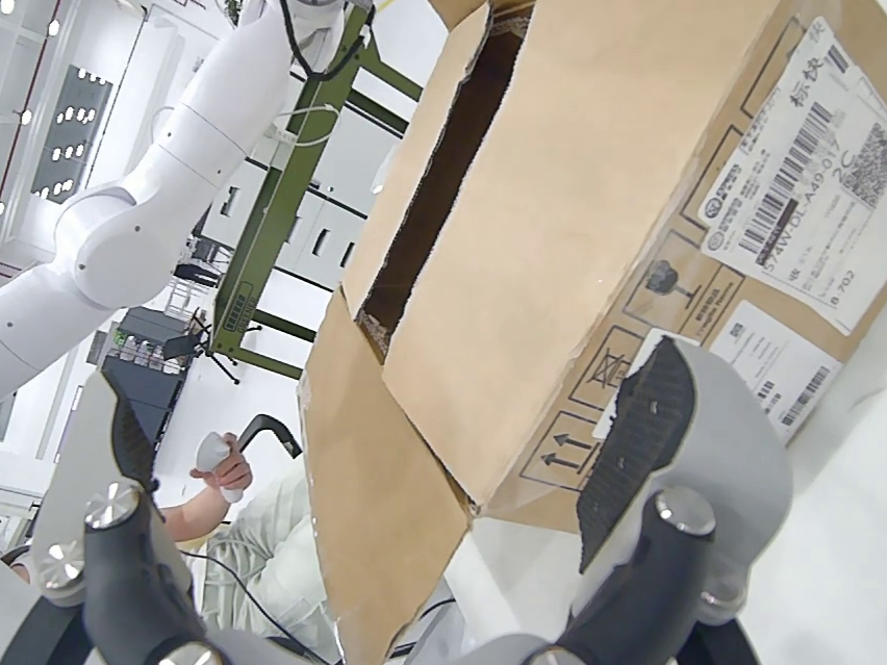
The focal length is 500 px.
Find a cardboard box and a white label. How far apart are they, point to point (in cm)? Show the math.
Cardboard box: at (677, 124), depth ≈ 16.5 cm
White label: at (820, 201), depth ≈ 18.0 cm
Gap across the image ≈ 7.1 cm
Depth gap = 18.0 − 16.5 = 1.5 cm
Distance = √(gap across the image² + depth gap²) = √(7.1² + 1.5²) = 7.3 cm
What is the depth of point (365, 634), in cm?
24.7
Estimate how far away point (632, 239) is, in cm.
17.0
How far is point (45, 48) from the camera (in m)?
5.913
